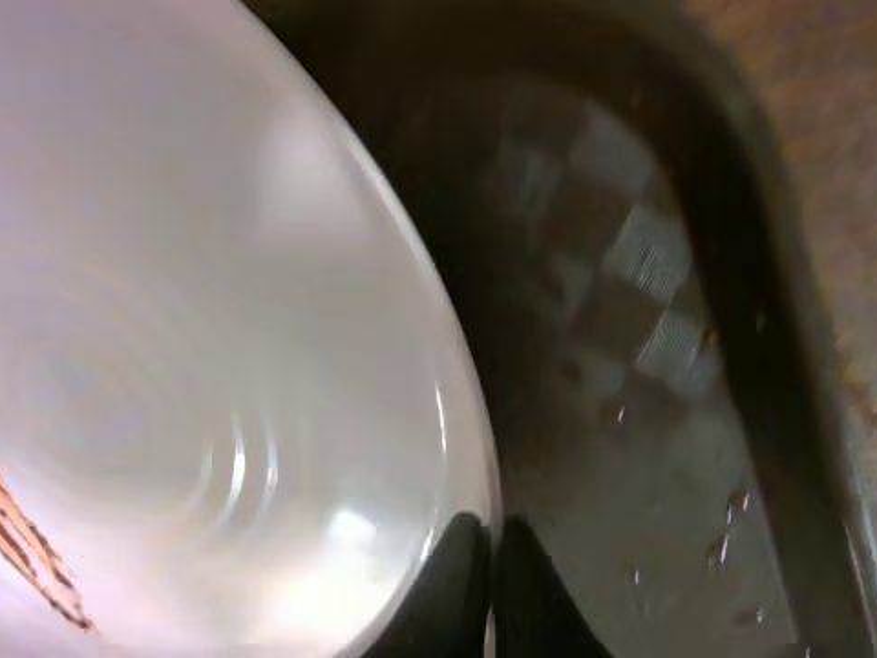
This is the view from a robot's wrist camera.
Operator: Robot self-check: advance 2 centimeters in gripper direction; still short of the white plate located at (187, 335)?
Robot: Yes
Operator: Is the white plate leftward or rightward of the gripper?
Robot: left
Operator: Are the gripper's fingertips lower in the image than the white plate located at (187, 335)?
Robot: Yes
